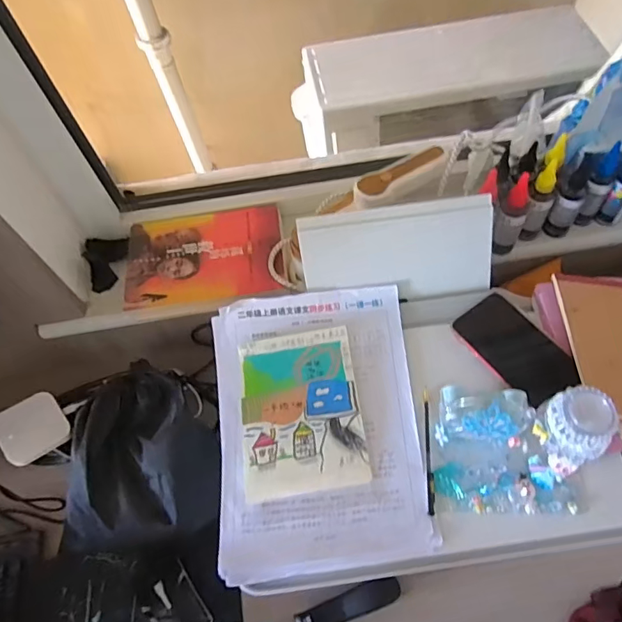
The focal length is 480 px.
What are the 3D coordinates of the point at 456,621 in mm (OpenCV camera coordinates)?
(178, 377, 533)

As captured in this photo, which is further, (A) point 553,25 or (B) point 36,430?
(A) point 553,25

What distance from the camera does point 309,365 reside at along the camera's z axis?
21.70 inches

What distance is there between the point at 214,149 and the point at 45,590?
1.202 metres

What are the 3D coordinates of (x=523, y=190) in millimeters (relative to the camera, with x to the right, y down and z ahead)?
(262, -145, 572)

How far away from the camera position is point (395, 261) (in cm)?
58.3

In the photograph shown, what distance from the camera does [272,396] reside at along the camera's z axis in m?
0.536

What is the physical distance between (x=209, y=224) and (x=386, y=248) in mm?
272

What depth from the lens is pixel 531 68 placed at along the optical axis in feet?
3.214

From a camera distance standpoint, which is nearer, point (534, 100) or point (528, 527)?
point (528, 527)

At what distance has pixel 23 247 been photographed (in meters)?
0.586

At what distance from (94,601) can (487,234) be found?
659mm

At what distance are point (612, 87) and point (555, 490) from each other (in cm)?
47.7

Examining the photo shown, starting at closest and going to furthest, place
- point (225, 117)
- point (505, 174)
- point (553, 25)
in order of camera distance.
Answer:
point (505, 174), point (553, 25), point (225, 117)

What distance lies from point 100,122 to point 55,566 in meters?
1.305

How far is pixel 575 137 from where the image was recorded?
0.617 meters

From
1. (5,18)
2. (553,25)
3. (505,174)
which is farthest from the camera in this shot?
(553,25)

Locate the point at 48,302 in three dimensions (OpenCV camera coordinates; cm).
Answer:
(-32.8, -0.6, 64.8)

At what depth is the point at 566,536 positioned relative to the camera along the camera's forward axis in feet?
1.407

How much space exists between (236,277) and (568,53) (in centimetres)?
84.2

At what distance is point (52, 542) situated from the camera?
637 millimetres

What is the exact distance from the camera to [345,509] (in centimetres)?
46.7

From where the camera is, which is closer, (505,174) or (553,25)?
(505,174)
